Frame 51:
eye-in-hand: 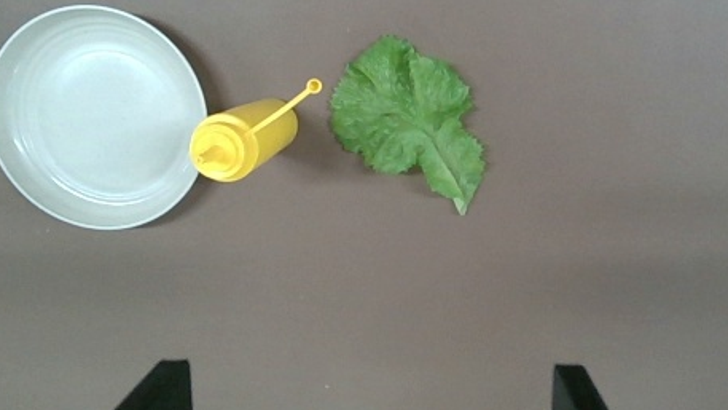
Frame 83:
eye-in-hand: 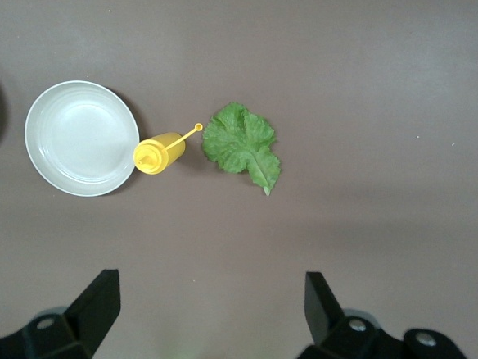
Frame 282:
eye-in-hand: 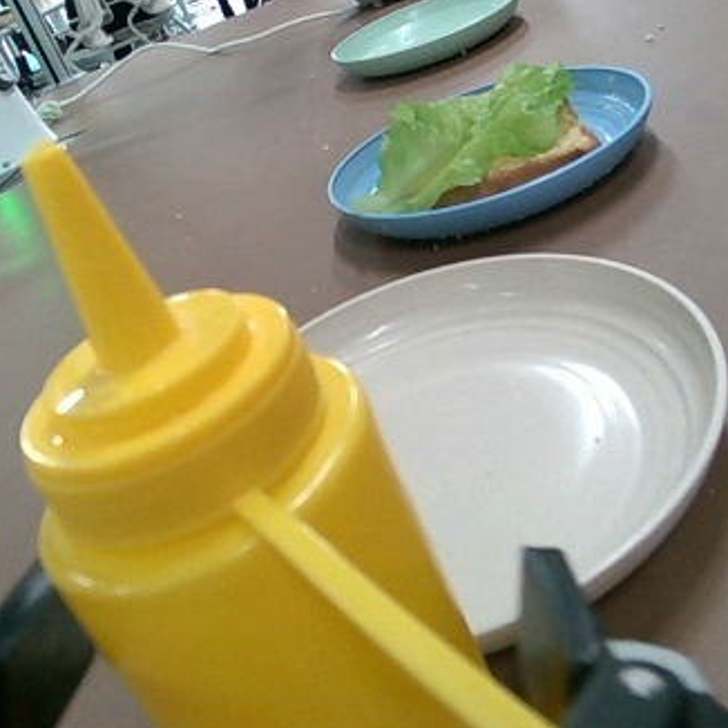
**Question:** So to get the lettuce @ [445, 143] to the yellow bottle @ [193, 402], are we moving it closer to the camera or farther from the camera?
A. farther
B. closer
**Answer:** B

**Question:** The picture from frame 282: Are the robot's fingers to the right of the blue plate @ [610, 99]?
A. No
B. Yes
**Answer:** A

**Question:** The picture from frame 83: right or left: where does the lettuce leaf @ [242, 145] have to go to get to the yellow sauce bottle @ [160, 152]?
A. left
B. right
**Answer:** A

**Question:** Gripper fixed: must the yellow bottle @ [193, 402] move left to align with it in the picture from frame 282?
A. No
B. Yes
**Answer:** A

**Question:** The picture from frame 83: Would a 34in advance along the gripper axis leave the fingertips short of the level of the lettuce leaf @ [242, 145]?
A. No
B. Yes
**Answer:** A

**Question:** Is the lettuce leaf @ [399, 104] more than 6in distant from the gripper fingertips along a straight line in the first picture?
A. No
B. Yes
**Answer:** B

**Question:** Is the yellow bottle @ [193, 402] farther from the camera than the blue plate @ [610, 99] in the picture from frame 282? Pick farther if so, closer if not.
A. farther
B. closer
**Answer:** B

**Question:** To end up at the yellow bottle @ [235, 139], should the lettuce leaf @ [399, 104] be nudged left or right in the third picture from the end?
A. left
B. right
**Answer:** A

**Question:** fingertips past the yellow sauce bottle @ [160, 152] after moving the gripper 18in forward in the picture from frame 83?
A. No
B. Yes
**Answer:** B

